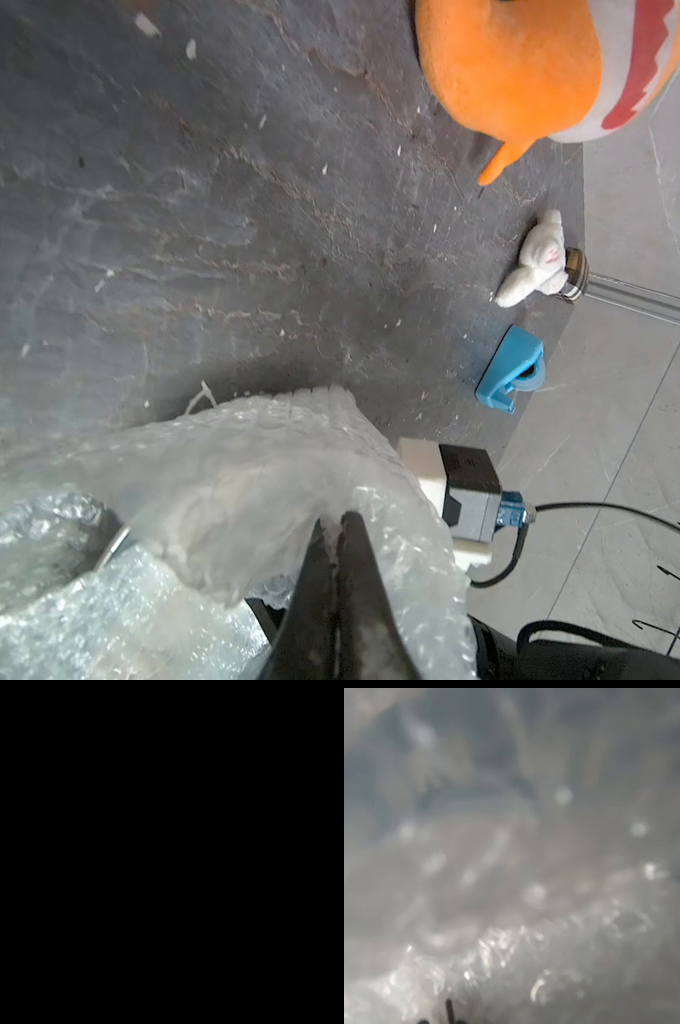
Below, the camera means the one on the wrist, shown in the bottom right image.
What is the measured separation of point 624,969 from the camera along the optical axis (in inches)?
3.15

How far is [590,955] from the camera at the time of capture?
0.269ft

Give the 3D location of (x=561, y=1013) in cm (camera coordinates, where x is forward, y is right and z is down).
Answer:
(8.7, 1.1, 3.4)

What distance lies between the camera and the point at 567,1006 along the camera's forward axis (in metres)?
0.09

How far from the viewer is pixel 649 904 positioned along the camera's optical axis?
0.08 m

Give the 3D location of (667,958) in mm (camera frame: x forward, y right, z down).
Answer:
(77, 30, 19)

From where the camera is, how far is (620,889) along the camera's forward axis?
0.258 ft

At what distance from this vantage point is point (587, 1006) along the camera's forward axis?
3.32 inches

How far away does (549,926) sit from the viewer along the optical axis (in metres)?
0.09

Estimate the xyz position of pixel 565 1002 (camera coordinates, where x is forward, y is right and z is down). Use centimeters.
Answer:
(8.6, 1.1, 3.1)

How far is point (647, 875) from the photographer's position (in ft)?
0.25

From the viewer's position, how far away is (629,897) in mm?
78
